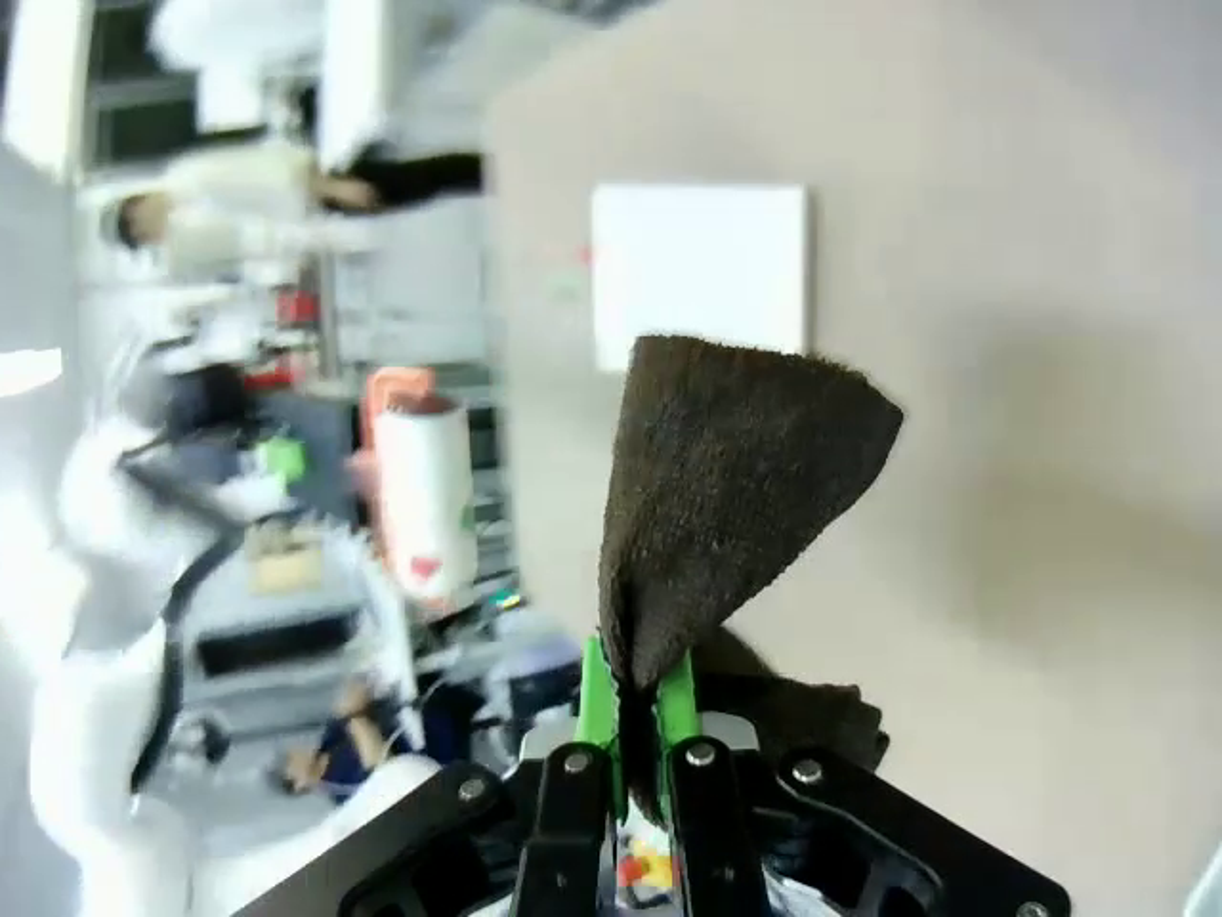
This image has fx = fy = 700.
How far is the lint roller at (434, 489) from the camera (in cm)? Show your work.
Real size ≈ 5.0 cm
Opposite edges: (379, 495), (472, 486)
Apparent size = √((472 − 379)² + (495 − 486)²) = 93 px
Depth = focal length × real size / apparent size = 700 × 5.0 / 93 = 37.6 cm
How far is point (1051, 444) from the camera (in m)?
0.26
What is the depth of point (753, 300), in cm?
38.7
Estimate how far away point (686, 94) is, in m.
0.43
